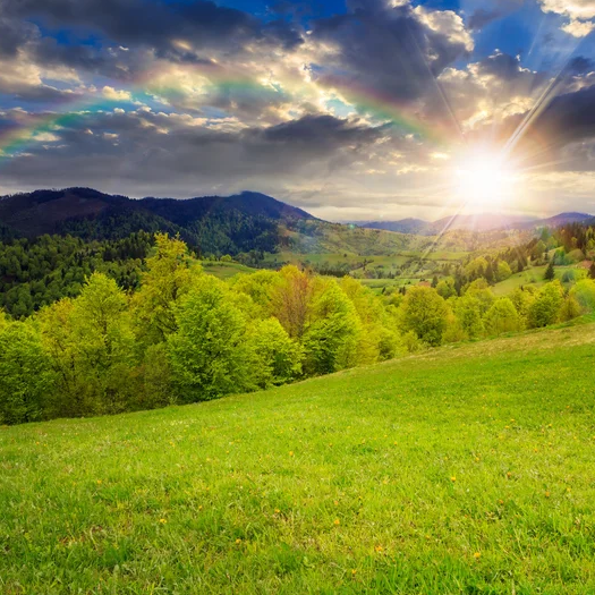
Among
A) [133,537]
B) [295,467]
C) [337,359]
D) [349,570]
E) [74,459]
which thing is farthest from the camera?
[337,359]

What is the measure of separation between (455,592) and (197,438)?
11905 millimetres

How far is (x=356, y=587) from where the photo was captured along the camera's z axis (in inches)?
204

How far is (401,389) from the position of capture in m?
27.7

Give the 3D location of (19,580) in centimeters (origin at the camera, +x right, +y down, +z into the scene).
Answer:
(-405, 413, 575)

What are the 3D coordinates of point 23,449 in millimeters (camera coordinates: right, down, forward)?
(-10459, 5801, 14985)

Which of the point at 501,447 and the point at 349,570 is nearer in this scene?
the point at 349,570

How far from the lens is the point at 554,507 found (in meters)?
7.19

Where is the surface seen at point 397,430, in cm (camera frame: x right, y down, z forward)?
(388, 517, 1530)

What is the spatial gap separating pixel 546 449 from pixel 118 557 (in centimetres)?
1143

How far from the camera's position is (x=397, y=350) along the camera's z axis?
247 ft

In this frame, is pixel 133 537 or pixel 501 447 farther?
pixel 501 447

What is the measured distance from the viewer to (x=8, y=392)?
4649 cm

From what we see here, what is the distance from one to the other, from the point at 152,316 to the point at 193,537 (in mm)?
41434

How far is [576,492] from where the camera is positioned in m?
7.86

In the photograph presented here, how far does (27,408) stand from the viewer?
151ft

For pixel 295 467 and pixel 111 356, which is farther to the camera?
pixel 111 356

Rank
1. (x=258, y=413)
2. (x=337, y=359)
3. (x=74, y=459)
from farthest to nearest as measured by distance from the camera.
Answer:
(x=337, y=359), (x=258, y=413), (x=74, y=459)

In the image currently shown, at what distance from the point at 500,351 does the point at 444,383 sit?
1325 centimetres

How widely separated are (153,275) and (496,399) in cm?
3585

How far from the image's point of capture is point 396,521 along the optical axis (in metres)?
6.97

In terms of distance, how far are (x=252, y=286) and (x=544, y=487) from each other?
68.1 meters

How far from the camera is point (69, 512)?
799cm
